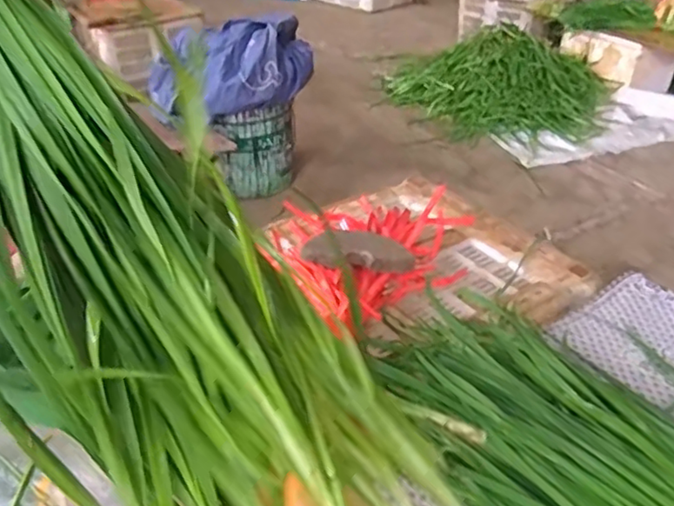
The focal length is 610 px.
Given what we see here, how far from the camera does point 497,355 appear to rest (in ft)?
2.224

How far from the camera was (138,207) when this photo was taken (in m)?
0.259

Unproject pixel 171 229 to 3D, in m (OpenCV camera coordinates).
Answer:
(-0.071, -0.010, 0.259)

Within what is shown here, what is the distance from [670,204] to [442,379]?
5.010 ft

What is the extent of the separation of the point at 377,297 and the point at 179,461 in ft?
1.589

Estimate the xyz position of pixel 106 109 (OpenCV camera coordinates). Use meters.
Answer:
(-0.095, -0.059, 0.250)

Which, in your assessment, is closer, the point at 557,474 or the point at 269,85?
the point at 557,474

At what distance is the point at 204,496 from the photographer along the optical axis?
0.991 ft

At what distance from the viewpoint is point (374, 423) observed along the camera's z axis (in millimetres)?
295

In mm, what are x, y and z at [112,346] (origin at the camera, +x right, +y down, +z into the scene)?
(-105, 44, 282)

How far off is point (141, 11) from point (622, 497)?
7.496 ft

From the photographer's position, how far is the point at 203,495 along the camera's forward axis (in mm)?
302

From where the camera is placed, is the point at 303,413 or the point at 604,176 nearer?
the point at 303,413

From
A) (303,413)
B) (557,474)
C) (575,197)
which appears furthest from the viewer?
(575,197)

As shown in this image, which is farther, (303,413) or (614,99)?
(614,99)

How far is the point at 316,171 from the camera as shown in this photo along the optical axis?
6.685ft

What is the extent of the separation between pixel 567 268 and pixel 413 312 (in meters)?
0.237

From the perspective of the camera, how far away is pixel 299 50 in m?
1.687

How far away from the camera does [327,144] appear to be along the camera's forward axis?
2.141 meters

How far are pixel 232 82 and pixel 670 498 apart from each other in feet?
4.426

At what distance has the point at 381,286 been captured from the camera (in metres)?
0.781

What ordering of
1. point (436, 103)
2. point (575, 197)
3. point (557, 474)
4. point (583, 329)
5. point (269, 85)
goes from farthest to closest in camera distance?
point (436, 103), point (575, 197), point (269, 85), point (583, 329), point (557, 474)

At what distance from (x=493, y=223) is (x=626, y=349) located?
31.0 centimetres
